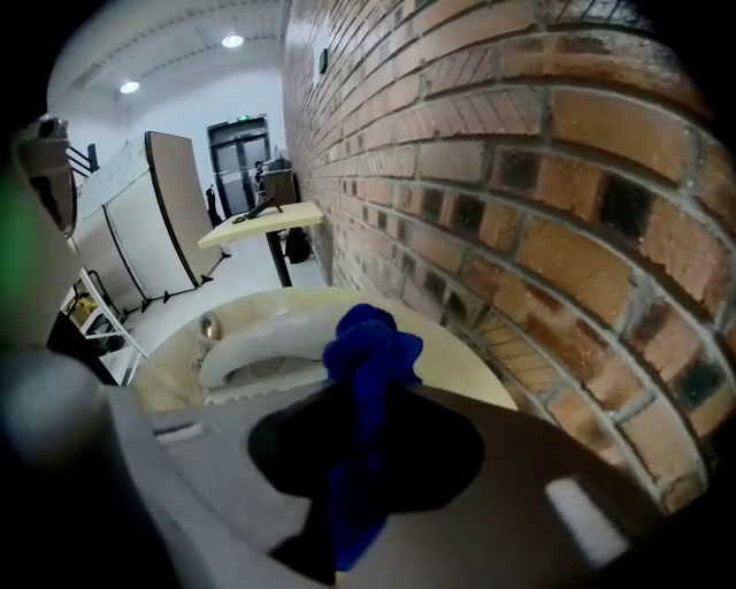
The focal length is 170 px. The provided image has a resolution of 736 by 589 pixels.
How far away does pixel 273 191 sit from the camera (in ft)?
6.757

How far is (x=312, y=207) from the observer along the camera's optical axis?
3.169 ft

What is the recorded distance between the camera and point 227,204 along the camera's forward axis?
160.92 inches

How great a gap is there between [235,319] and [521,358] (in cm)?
43.4

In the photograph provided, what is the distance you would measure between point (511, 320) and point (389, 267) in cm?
29.0

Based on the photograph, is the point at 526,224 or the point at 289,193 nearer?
the point at 526,224

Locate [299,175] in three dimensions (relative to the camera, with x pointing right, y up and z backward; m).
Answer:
(-0.853, 1.448, -1.779)

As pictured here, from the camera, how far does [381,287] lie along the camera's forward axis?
19.33 inches

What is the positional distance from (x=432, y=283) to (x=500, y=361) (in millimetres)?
158

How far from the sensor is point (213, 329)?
23.1 cm

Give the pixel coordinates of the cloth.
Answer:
(372, 344)

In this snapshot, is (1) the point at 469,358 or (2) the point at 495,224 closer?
(2) the point at 495,224

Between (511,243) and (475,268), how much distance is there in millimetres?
57

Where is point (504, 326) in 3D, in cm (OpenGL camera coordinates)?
(16.2, -3.8, -17.7)

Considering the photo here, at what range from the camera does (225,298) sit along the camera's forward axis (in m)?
1.407

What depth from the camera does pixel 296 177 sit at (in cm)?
224.6

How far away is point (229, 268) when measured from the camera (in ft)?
6.141

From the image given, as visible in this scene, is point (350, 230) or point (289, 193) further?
point (289, 193)
